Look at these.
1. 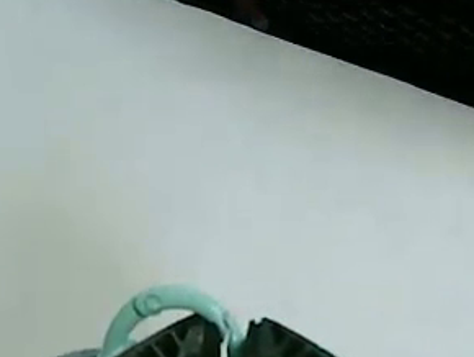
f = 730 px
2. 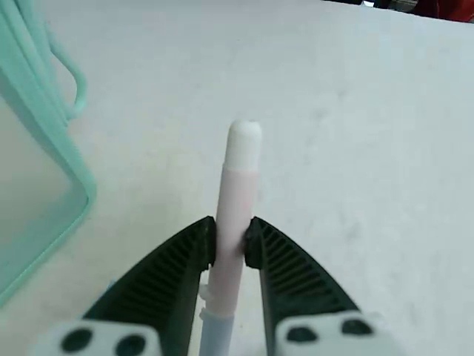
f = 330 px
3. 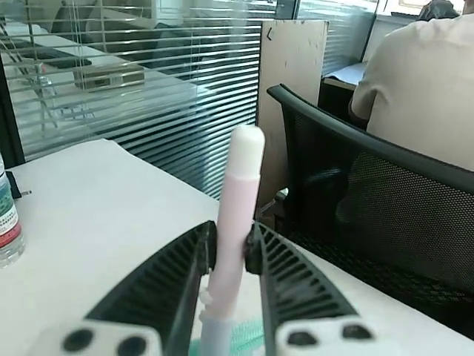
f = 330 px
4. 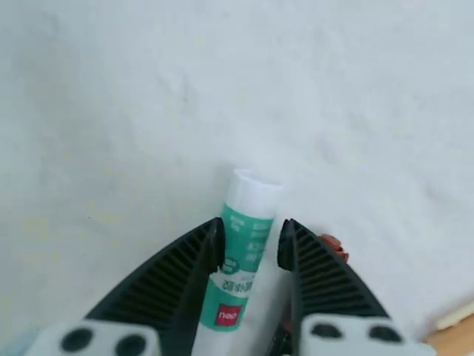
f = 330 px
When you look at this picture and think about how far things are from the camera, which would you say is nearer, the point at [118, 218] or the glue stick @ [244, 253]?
The glue stick @ [244, 253]
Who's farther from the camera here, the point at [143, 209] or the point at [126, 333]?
The point at [143, 209]
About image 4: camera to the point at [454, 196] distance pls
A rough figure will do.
151 millimetres
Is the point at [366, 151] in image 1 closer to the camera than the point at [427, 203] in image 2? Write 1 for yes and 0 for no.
0
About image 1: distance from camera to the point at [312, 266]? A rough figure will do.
359 millimetres
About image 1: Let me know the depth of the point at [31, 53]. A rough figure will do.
436 millimetres
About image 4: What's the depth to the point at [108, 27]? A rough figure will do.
158 millimetres
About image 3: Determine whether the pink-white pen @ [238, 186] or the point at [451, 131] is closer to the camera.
The pink-white pen @ [238, 186]
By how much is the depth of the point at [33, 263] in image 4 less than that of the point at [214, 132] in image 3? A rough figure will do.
918 millimetres
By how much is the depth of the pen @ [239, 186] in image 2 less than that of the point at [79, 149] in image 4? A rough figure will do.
42 millimetres
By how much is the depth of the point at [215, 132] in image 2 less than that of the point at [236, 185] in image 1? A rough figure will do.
75 millimetres
